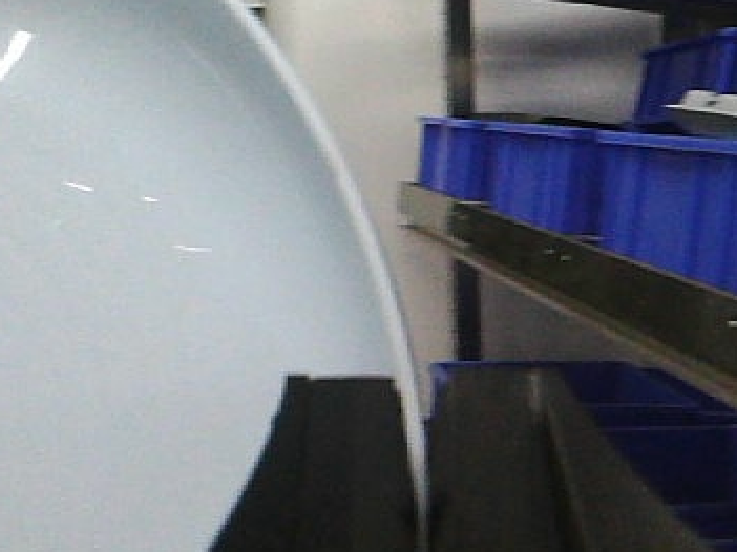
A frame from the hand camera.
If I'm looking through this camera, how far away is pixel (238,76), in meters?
about 0.170 m
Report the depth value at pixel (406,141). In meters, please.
about 2.285 m
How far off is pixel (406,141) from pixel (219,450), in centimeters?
about 213.5 cm
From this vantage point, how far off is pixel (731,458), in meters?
about 1.806 m
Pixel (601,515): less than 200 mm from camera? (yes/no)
yes
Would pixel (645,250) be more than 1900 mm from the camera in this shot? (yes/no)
no
